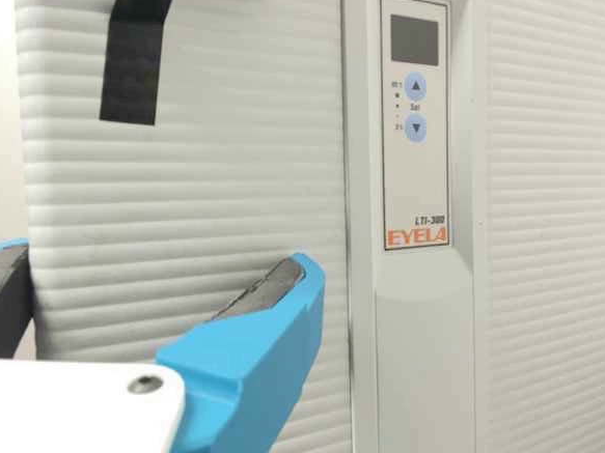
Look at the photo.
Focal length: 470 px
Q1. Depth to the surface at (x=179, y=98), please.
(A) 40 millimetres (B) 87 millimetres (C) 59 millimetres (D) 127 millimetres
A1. D

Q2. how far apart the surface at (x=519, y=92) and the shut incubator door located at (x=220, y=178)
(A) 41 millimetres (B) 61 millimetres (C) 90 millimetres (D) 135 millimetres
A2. D

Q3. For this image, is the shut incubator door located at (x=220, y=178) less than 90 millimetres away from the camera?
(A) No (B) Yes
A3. A

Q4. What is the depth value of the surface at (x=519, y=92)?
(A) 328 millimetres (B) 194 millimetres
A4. B

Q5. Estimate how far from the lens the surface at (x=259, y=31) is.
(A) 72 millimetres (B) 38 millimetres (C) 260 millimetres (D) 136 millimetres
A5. D

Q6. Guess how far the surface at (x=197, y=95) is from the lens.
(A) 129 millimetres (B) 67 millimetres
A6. A

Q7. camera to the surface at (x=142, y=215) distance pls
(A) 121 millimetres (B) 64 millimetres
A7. A

